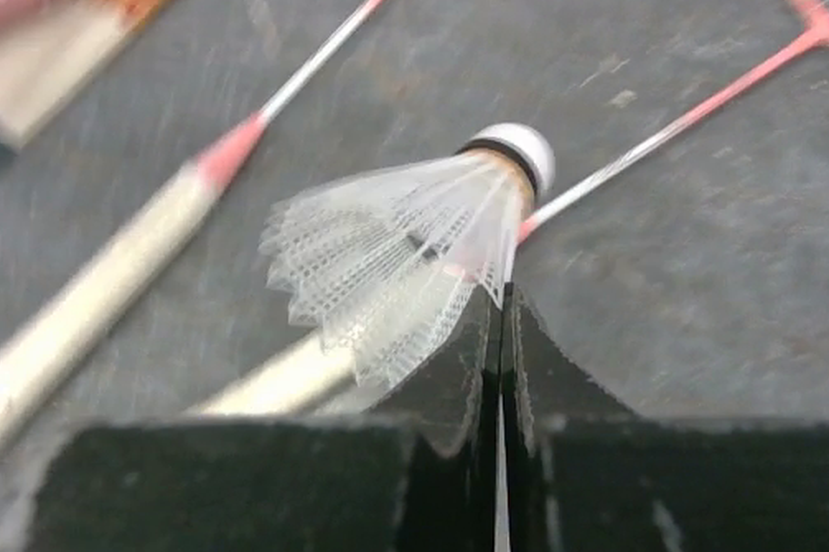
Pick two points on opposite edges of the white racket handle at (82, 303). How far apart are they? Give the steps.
Real size ≈ 2.9 cm
Endpoints: (64, 287), (108, 327)
Size in the image = √((108 - 64)² + (327 - 287)²) = 59 px
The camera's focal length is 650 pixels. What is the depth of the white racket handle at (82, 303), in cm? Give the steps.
Distance = focal length × real size / size in the image = 650 × 2.9 / 59 = 31.9 cm
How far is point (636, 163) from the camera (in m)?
0.360
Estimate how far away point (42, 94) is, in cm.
37.4
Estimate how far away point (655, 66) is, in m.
0.384
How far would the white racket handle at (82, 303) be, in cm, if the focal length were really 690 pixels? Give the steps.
Distance = focal length × real size / size in the image = 690 × 2.9 / 59 = 33.9 cm
